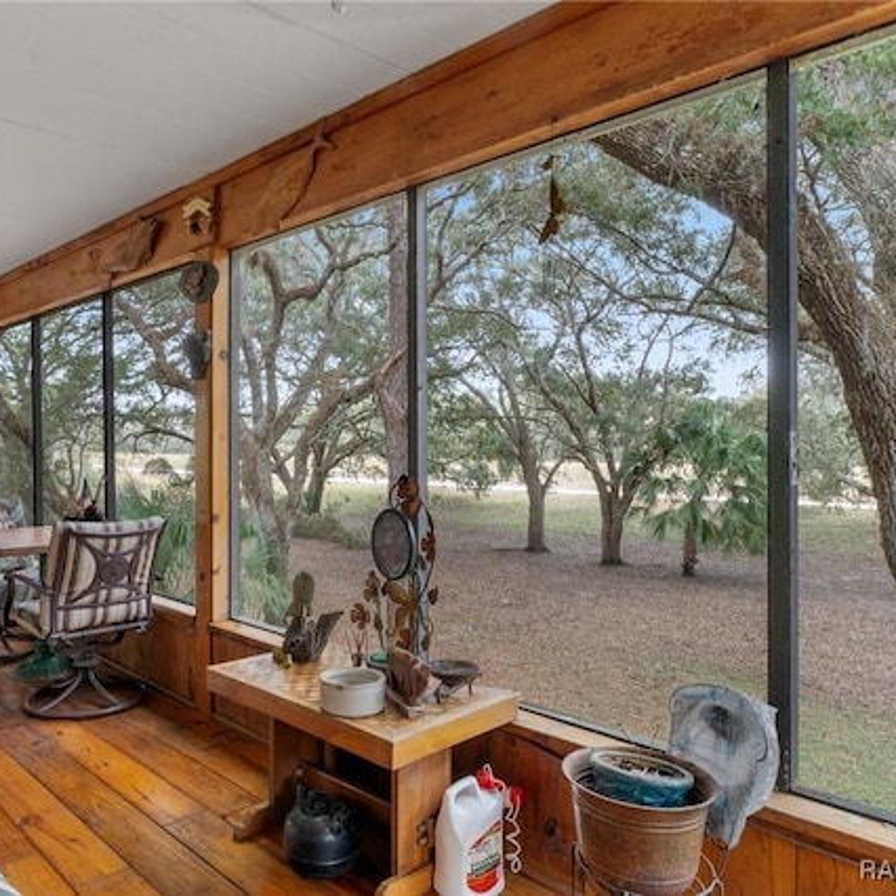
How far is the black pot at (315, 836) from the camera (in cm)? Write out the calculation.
Endpoints: (308, 784), (308, 876)
Real span ≈ 27.6 cm
Span in the image = 876 - 784 = 92 px
Focal length ≈ 730 px
Distance from the camera = focal length * real span / span in the image = 730 * 27.6 / 92 = 219.0 cm
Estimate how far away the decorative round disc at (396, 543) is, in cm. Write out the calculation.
Endpoints: (391, 506), (395, 580)
Real span ≈ 23.7 cm
Span in the image = sqrt((395 - 391)^2 + (580 - 506)^2) = 74 px
Distance from the camera = focal length * real span / span in the image = 730 * 23.7 / 74 = 233.8 cm
